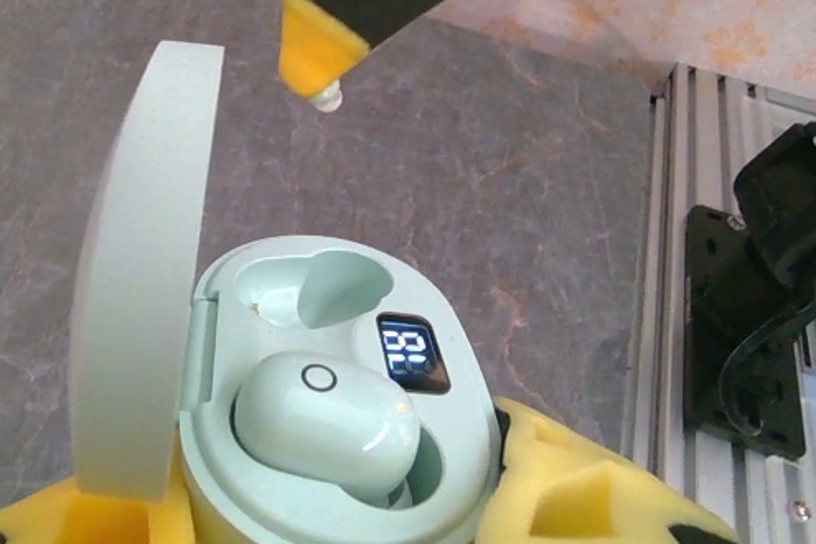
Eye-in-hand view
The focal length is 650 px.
The charging case located at [164, 351] lands on which side, left or right, if the image is flipped top-to-bottom?
(A) left
(B) right

A

Hit the charging case located at [164, 351] sideways toward the nearest side edge of the frame. Which way is that, right or left?
(A) left
(B) right

A

